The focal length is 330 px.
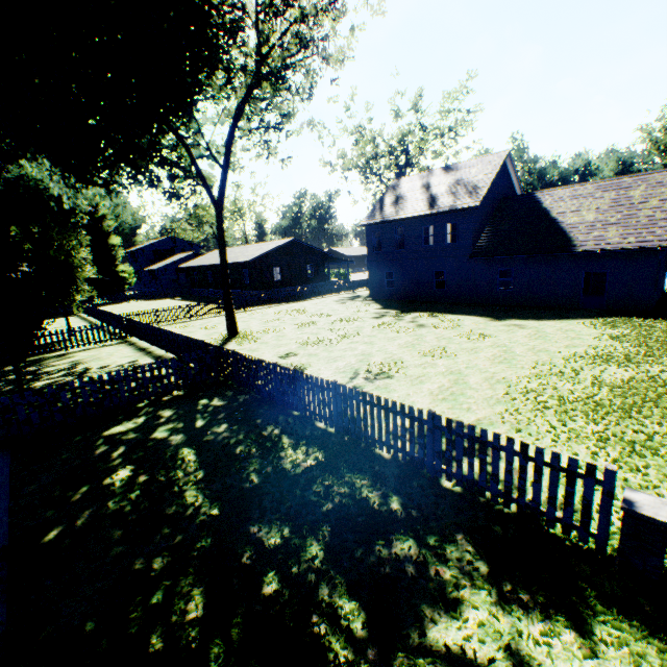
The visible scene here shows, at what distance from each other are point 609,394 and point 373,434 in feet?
21.9

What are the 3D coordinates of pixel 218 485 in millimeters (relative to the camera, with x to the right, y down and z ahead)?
(-2208, 2908, 6395)

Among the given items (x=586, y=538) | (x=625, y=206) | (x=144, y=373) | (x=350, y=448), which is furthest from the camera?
(x=625, y=206)

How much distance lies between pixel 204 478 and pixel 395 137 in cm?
4169

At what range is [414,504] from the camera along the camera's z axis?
18.1 feet

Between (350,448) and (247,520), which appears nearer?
(247,520)

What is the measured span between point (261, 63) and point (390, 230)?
1677 centimetres

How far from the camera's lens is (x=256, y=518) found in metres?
5.48

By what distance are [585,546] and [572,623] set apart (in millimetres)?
1289

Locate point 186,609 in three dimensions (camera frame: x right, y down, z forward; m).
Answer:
(-1.79, 3.34, 4.05)

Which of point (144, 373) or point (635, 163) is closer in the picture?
point (144, 373)

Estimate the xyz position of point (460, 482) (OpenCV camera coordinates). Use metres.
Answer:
(2.18, 2.56, 5.74)

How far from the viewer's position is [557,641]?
137 inches

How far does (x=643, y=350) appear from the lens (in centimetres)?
1209

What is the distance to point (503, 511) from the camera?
5.24 m

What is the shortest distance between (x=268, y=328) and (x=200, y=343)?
7.61 m

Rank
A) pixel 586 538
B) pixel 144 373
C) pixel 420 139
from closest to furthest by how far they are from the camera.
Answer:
pixel 586 538, pixel 144 373, pixel 420 139

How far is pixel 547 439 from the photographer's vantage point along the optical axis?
7098 mm

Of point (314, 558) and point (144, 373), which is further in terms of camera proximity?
point (144, 373)

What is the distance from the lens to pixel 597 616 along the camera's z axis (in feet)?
12.0

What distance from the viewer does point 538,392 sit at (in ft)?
30.5

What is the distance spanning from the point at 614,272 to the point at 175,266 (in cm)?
5417

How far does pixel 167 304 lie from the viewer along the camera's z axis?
40781 mm
